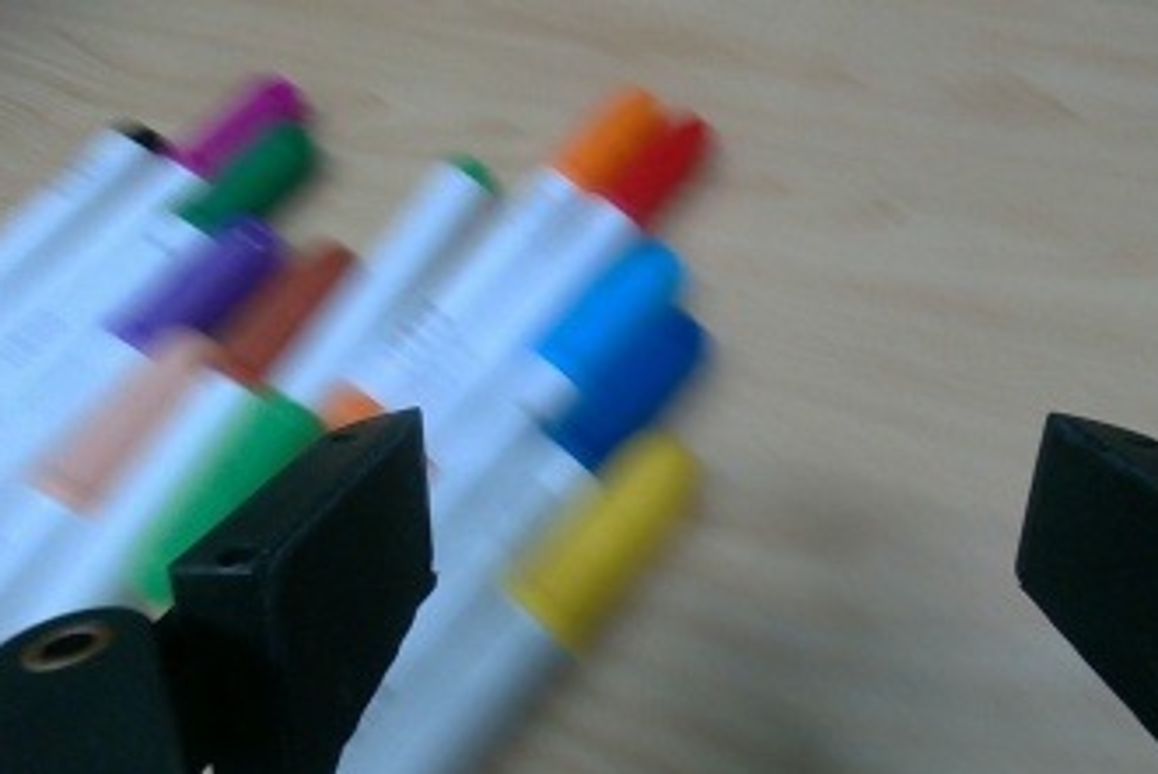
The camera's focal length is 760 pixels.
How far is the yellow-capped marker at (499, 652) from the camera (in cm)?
14.0
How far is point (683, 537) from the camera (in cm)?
16.3
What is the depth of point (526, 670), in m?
0.138
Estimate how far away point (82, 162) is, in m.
0.216
